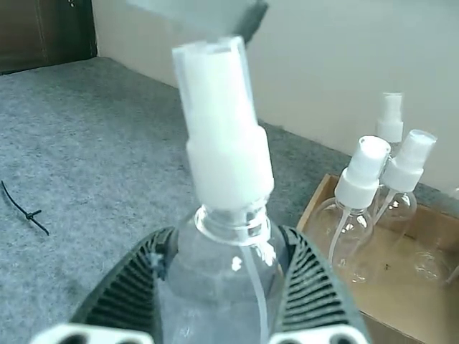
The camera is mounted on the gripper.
distance camera the box
1. 0.269 meters
2. 0.077 meters
3. 0.144 meters
4. 0.503 meters
1
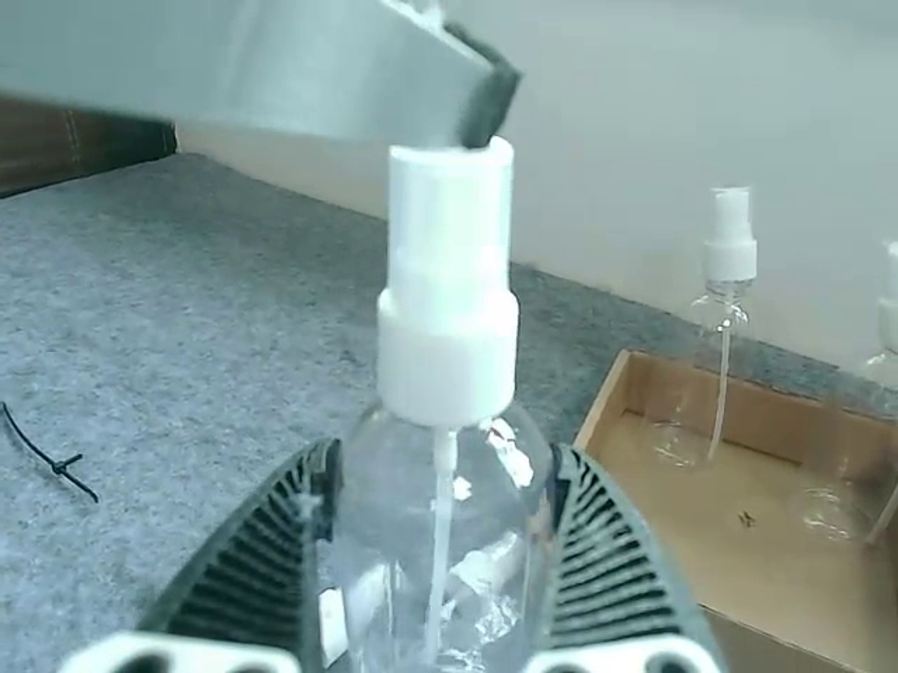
distance camera the white cap seen at (446, 304)
1. 0.053 meters
2. 0.095 meters
3. 0.169 meters
4. 0.303 meters
2
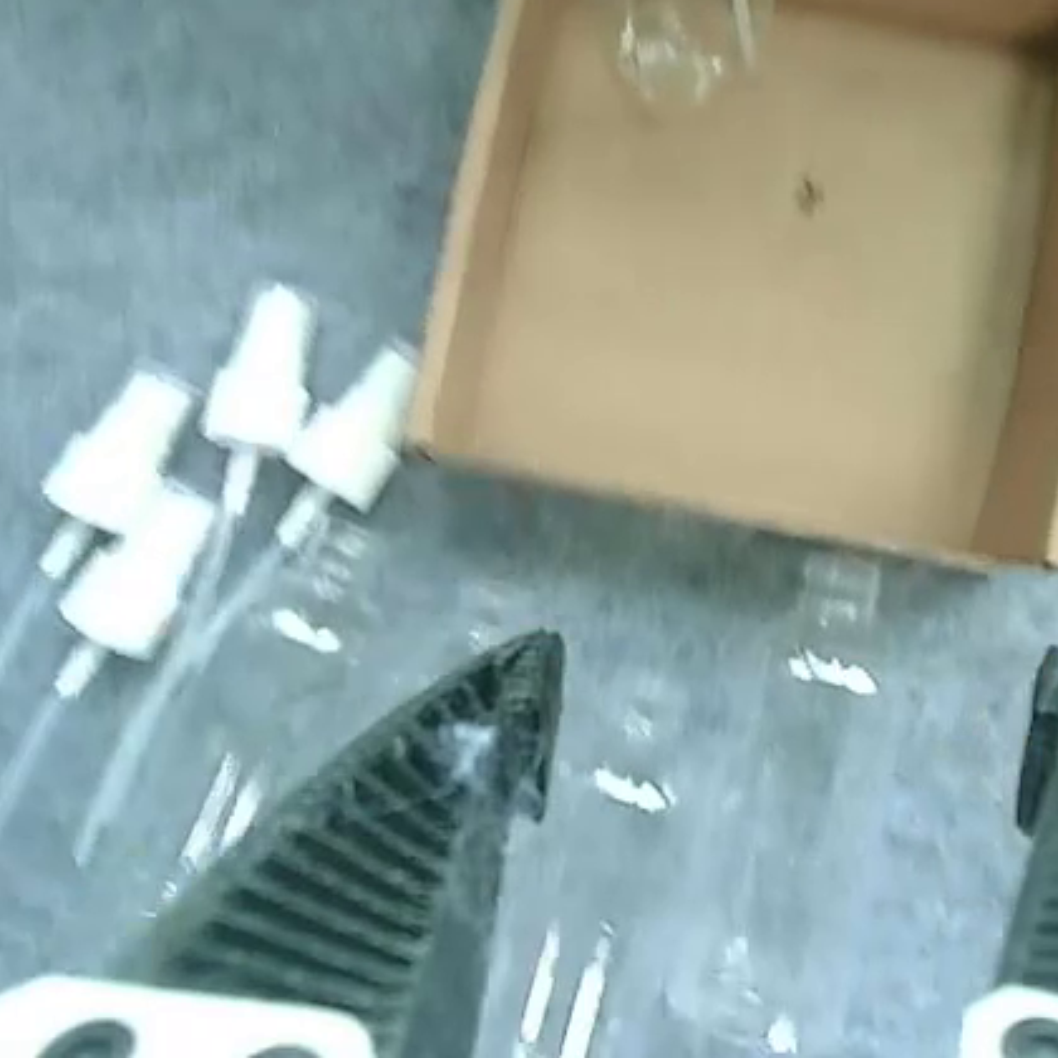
distance camera the cardboard box
1. 0.304 meters
2. 0.470 meters
1
